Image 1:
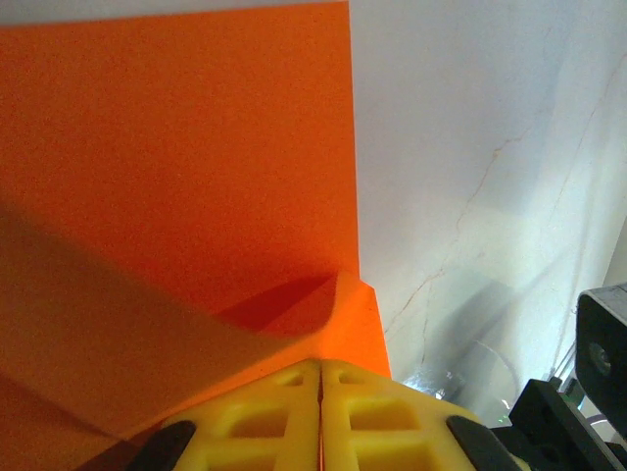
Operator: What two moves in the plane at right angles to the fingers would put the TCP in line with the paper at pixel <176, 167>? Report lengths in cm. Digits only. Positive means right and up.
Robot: [-2.1, +5.7]
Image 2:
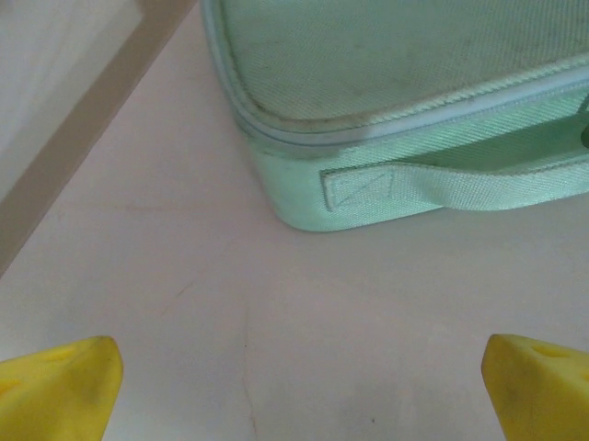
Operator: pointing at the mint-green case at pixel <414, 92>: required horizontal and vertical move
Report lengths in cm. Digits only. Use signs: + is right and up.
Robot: [+4.0, +5.7]
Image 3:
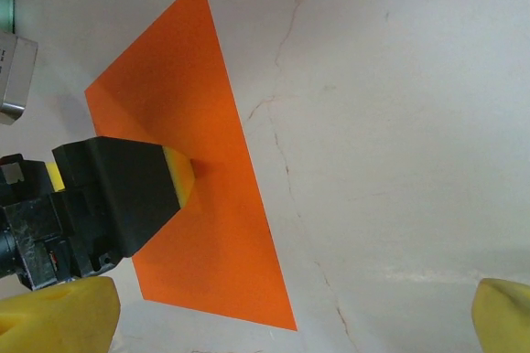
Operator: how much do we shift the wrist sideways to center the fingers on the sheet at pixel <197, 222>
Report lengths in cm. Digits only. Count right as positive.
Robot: -6.5
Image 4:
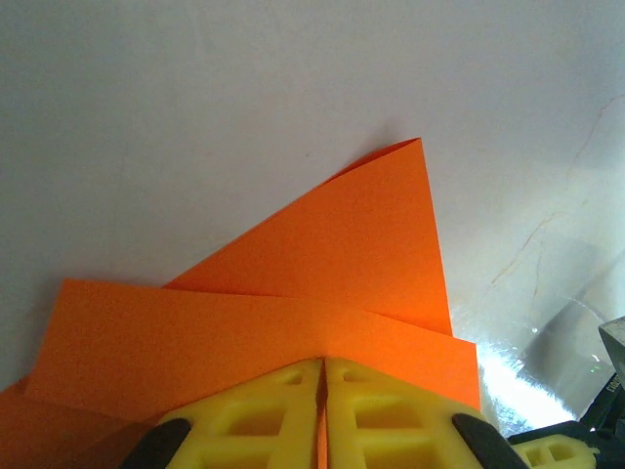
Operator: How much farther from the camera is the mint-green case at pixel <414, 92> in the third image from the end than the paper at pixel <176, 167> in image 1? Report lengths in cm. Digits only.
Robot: 7.4
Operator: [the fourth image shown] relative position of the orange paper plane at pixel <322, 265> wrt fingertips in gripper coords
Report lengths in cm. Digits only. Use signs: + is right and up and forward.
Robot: [+0.0, +3.2, -0.1]
